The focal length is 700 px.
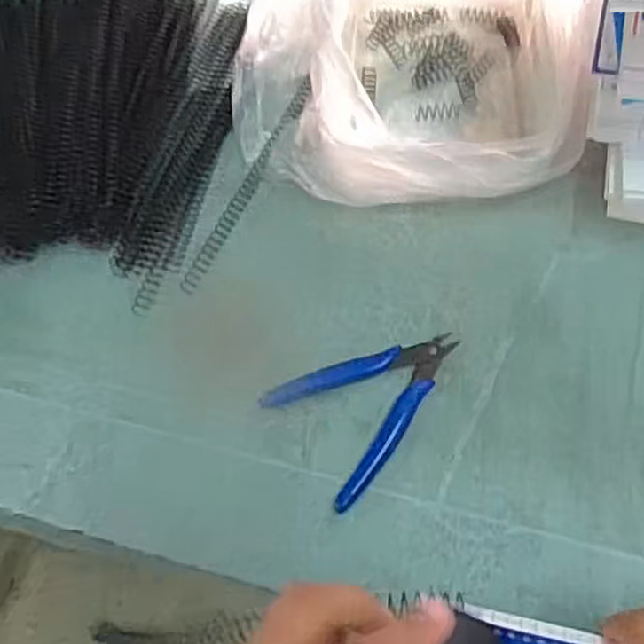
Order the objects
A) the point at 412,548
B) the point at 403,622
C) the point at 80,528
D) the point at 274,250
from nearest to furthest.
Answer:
the point at 403,622 < the point at 412,548 < the point at 80,528 < the point at 274,250

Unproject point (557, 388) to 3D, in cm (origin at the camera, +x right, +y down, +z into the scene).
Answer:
(14.4, 4.1, 41.5)

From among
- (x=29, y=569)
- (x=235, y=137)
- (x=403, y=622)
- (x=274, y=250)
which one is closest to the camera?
(x=403, y=622)

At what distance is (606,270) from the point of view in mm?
441

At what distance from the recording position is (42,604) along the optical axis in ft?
4.549

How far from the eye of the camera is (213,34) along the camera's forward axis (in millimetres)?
628

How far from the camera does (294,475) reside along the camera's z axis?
0.426 metres

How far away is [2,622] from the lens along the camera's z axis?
1.361 m

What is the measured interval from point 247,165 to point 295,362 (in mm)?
176

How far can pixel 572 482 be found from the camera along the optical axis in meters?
0.391

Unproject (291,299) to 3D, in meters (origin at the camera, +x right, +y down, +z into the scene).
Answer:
(-0.019, -0.017, 0.481)

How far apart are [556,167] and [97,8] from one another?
0.411 meters

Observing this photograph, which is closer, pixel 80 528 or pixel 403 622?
pixel 403 622

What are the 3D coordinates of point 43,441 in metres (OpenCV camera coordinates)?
(-0.168, 0.071, 0.465)

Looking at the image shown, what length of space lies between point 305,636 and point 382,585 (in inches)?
4.94

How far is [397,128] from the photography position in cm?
53.1

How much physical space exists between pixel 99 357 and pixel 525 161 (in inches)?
12.20

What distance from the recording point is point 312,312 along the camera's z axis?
0.472m

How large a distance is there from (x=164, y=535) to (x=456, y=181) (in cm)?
27.4

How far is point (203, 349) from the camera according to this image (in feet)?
1.561

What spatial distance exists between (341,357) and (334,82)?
7.15 inches

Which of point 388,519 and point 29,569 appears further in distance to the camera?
point 29,569

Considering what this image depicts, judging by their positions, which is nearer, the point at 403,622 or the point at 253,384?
the point at 403,622
